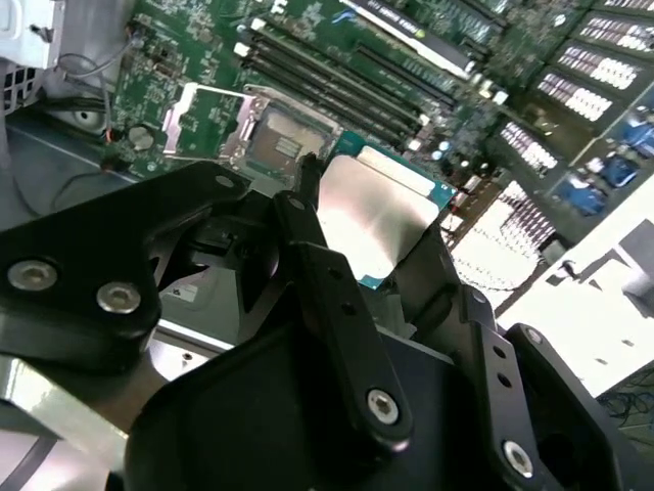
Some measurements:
Pixel x=427, y=466 appears at a camera distance of 67 millimetres.
Pixel x=28, y=105 lies at roughly 338 millimetres from the camera.
Seen from the camera, pixel x=117, y=55 lies at a depth of 284 millimetres.
Pixel x=178, y=274 lies at roughly 103 millimetres from the camera.
Seen from the camera, pixel x=40, y=256 lies at a depth of 67 millimetres.
